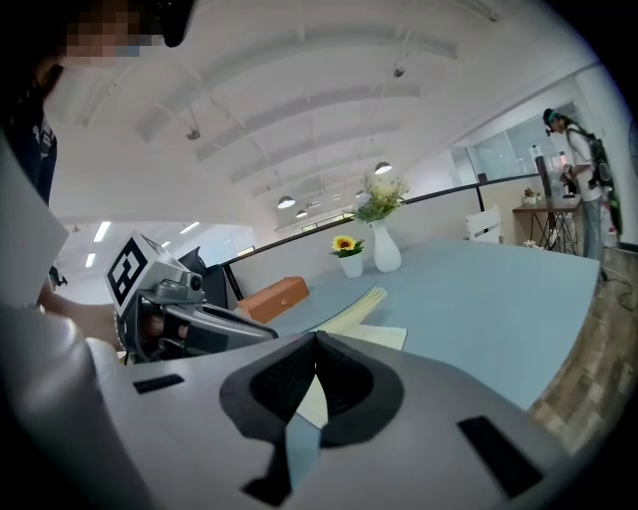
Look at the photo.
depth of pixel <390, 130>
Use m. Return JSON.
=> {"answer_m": 3.43}
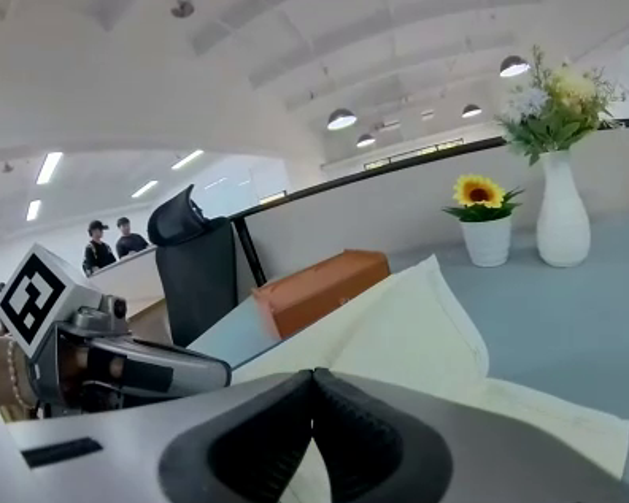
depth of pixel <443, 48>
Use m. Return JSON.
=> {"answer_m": 3.27}
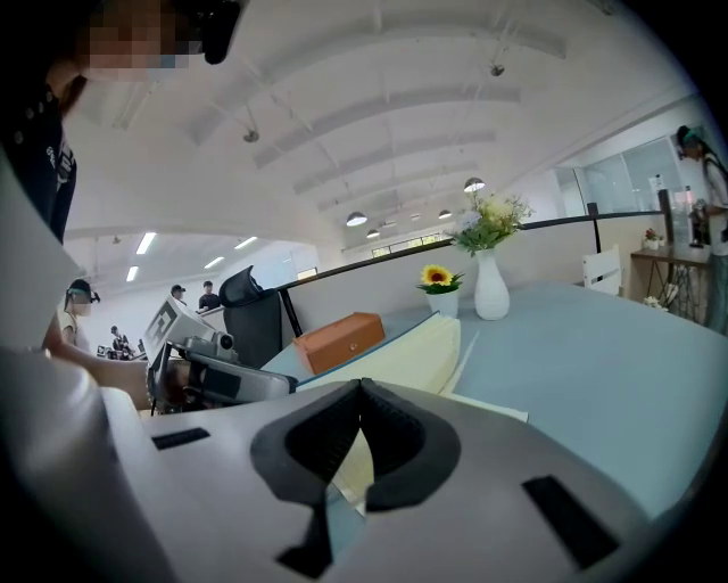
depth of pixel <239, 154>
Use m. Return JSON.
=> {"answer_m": 2.19}
